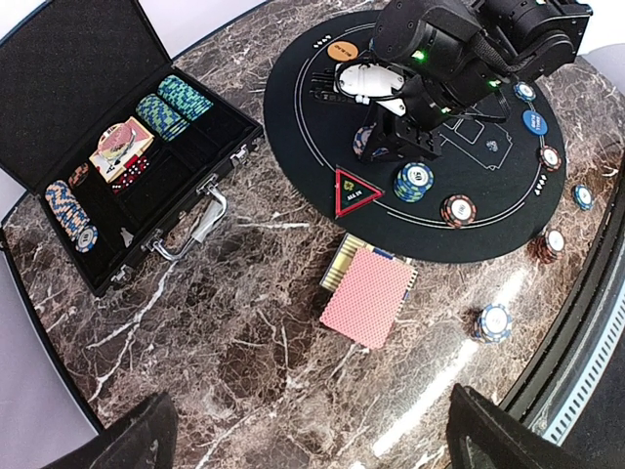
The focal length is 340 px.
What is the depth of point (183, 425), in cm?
32.5
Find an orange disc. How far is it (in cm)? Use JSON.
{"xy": [342, 51], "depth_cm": 47.9}
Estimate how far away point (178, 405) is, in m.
0.333
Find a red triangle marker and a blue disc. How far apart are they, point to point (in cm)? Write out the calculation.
Red triangle marker: pixel (356, 192), depth ≈ 39.8 cm
Blue disc: pixel (534, 121), depth ≈ 42.9 cm
Difference in the image plane ≈ 33.4 cm
Depth difference = 42.9 − 39.8 = 3.1 cm
Straight-line distance = √(difference in the image plane² + depth difference²) = √(33.4² + 3.1²) = 33.5 cm
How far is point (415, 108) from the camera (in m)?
0.296
